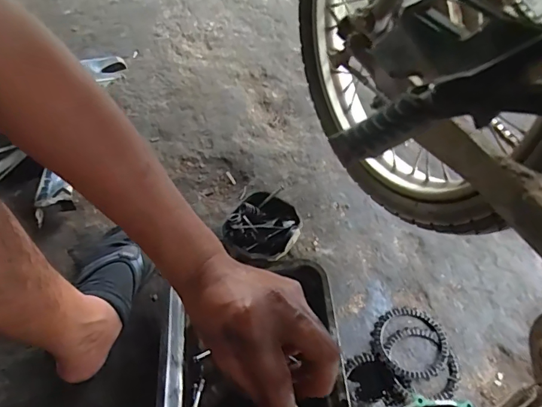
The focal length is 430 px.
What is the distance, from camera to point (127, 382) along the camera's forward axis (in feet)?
2.144

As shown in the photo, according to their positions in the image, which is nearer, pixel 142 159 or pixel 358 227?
pixel 142 159

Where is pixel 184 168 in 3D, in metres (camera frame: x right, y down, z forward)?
(-0.174, -0.070, 0.866)

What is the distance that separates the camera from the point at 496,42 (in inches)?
12.36

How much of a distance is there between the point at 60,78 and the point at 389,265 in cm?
60.5

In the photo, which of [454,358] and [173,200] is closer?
[173,200]

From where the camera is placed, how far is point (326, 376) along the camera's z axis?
1.011 ft

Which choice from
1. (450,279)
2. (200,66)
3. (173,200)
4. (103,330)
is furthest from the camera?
(200,66)

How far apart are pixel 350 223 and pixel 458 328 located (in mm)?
248

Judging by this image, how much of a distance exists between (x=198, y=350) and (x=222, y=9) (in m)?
0.890

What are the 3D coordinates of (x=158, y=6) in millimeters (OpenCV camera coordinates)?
(-305, -531, 1163)

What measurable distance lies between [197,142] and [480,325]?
62.0cm

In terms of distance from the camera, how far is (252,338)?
0.305m

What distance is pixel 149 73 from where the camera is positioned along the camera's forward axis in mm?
1009

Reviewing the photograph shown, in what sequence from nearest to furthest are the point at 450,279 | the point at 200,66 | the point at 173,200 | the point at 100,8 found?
1. the point at 173,200
2. the point at 450,279
3. the point at 200,66
4. the point at 100,8

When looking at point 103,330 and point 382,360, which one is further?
point 382,360

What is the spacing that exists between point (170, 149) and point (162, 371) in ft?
1.464

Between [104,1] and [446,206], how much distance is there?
106.8 cm

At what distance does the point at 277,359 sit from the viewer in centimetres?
30.4

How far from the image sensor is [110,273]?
0.657 metres

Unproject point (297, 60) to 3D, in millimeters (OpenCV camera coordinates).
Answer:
(65, -348, 1046)

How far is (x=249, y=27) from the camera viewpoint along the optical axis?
1115 mm

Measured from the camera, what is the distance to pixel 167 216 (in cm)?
35.3
